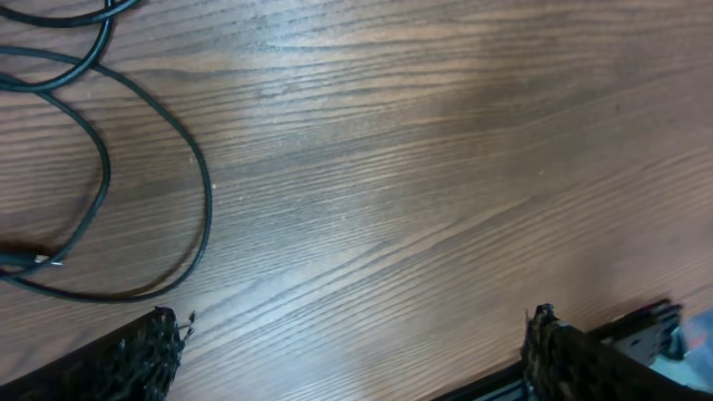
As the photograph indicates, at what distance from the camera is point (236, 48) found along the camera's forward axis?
226mm

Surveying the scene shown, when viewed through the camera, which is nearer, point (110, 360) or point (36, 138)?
point (110, 360)

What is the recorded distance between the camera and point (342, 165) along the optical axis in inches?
10.77

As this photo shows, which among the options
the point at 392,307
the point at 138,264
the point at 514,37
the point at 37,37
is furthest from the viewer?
the point at 392,307

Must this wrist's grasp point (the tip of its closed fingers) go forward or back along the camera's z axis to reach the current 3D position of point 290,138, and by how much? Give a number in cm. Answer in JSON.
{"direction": "forward", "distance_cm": 16.0}

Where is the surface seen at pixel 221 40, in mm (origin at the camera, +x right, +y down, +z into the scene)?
(-85, -99, 222)

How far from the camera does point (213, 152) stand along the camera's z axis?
0.790 ft

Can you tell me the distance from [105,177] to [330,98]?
0.15 m

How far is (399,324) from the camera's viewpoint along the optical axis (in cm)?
34.1

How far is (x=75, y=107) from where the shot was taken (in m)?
0.21

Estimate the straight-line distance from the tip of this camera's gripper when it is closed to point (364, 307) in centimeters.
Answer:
23.5

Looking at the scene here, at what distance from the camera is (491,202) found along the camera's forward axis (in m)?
0.33

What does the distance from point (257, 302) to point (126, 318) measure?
0.300 feet

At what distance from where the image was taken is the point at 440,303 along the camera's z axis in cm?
35.0

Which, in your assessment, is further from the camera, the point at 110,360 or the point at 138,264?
the point at 138,264

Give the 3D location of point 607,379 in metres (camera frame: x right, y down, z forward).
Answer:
(0.047, 0.034, 0.067)

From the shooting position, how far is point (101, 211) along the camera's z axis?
0.23 meters

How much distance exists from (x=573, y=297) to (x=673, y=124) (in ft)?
0.70

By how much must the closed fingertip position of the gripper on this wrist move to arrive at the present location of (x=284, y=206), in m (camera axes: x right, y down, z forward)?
(-0.054, -0.030, 0.174)

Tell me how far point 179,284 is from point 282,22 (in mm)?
195

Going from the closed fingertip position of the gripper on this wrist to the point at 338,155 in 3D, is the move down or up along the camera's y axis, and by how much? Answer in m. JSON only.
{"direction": "up", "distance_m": 0.068}

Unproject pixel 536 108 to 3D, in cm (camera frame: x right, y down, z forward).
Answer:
(15.6, -8.1, 31.4)

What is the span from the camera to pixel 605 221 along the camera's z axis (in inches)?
15.33

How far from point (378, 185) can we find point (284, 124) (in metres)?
0.09

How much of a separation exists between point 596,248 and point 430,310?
20.8 cm

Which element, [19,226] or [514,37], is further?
[514,37]

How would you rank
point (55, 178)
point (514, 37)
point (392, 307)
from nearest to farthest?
point (55, 178), point (514, 37), point (392, 307)
